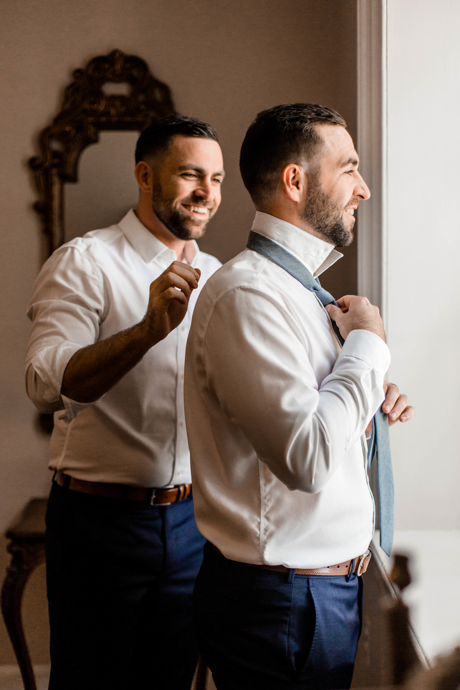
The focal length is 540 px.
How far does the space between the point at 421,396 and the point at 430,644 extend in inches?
24.4

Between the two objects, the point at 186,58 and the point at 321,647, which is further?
the point at 186,58

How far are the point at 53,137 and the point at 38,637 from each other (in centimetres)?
212

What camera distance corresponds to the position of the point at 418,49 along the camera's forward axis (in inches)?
56.1

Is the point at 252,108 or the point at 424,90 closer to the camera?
the point at 424,90

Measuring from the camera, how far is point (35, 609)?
2.36 meters

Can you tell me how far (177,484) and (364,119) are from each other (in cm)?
114

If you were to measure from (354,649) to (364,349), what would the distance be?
1.78ft

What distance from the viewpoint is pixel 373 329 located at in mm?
927

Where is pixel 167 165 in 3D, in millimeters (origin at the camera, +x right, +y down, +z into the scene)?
(-175, -501, 1512)

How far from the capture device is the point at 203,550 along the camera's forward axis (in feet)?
3.71

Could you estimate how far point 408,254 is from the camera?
148 cm

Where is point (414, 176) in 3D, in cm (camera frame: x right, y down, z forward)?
(50, -45, 145)

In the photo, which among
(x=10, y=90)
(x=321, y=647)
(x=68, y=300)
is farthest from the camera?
(x=10, y=90)

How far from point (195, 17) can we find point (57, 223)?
3.29 feet

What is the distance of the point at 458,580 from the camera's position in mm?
1369

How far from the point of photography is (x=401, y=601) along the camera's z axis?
142cm

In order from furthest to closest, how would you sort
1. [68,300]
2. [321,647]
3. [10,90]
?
[10,90]
[68,300]
[321,647]

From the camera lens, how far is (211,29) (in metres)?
2.19

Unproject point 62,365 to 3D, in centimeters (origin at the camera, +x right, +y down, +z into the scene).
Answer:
(-37, 4, 118)

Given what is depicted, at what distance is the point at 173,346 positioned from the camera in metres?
1.44

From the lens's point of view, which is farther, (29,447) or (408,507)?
(29,447)

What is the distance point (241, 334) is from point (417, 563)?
101 cm
